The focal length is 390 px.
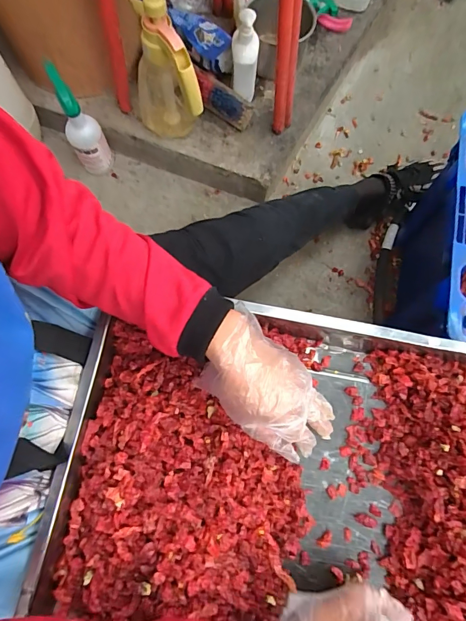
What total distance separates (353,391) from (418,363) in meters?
0.08

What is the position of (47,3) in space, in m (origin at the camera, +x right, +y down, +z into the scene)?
(-0.313, -0.517, 0.658)

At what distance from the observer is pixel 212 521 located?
1.278 ft

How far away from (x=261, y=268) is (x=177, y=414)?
329 millimetres

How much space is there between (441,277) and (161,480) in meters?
0.73

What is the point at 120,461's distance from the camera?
39.9 centimetres

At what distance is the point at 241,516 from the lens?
0.40 m

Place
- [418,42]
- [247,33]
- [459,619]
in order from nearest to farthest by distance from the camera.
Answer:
[459,619]
[247,33]
[418,42]

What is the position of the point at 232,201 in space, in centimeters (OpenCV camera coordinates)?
(-0.2, -25.5, 91.1)

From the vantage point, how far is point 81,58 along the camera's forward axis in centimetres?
76.4

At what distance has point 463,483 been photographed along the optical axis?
398mm

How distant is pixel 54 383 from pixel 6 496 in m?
0.11

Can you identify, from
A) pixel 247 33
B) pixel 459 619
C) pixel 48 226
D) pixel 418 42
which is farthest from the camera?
pixel 418 42

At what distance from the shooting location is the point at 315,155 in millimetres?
957

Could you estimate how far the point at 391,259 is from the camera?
890 millimetres

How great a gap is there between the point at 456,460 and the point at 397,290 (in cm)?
52.7

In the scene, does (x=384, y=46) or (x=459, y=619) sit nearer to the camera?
(x=459, y=619)

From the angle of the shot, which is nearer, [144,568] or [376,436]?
[144,568]

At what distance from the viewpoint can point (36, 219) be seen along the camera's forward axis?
0.32m

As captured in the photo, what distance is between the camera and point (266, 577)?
16.03 inches

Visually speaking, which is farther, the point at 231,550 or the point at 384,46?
the point at 384,46

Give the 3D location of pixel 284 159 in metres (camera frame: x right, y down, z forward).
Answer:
(0.113, -0.331, 0.857)

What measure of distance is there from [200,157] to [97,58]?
272 millimetres
